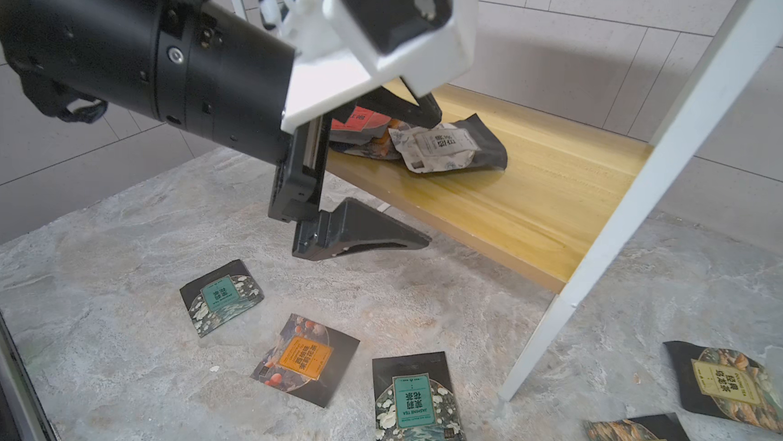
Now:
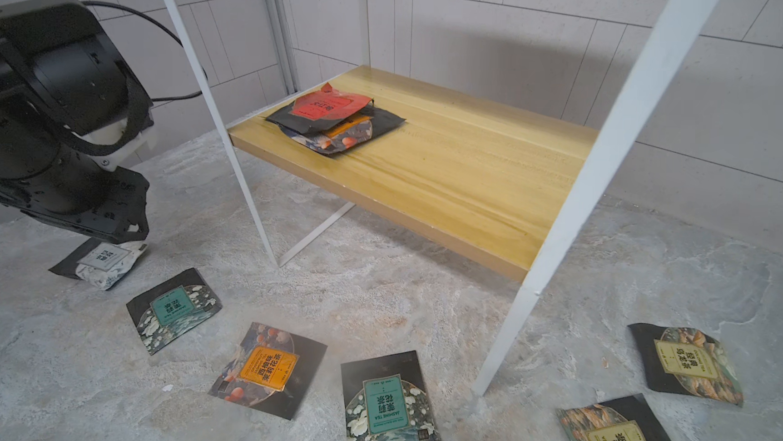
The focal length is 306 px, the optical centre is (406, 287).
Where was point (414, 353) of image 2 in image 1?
[442, 354]
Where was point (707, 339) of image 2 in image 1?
[750, 363]
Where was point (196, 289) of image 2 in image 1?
[241, 279]
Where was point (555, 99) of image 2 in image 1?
[597, 107]
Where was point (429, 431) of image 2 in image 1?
[455, 430]
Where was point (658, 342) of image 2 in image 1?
[695, 362]
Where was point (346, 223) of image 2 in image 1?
hidden
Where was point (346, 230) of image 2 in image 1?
hidden
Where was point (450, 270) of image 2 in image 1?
[481, 275]
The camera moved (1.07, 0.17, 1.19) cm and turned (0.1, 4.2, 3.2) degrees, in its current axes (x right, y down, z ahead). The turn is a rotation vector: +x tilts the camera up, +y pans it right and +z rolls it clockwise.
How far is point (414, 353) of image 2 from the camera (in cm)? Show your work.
Same point in image 1: (442, 354)
Lens distortion: small
With the camera's turn undone = (442, 354) rotated by (-0.1, -4.2, -3.2) degrees = (423, 353)
Parallax in x = 423 − 414 = 9 px, too small to triangulate
Estimated depth ≈ 32.6 cm
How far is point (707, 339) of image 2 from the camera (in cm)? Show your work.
Same point in image 1: (750, 363)
Lens distortion: small
With the camera's turn undone = (750, 363) rotated by (-0.1, -4.2, -3.2) degrees = (706, 341)
Parallax in y = 341 − 339 = 2 px, too small to triangulate
Estimated depth ≈ 33.5 cm
